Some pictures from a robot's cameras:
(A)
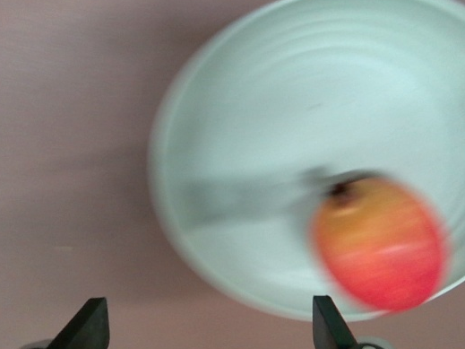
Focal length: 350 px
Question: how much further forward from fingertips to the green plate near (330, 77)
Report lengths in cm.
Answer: 5.2 cm

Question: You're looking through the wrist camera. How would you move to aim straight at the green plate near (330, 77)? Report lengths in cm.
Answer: 6.8 cm to the right, 11.2 cm up

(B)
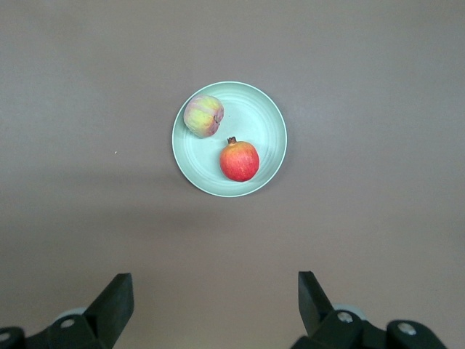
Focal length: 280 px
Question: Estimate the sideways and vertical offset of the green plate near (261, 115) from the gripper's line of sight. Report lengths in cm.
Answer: 7.0 cm to the right, 13.2 cm up

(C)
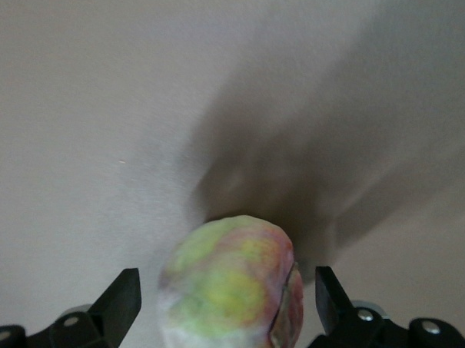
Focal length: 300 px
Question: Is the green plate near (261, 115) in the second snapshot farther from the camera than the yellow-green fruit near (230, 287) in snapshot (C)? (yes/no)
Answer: yes

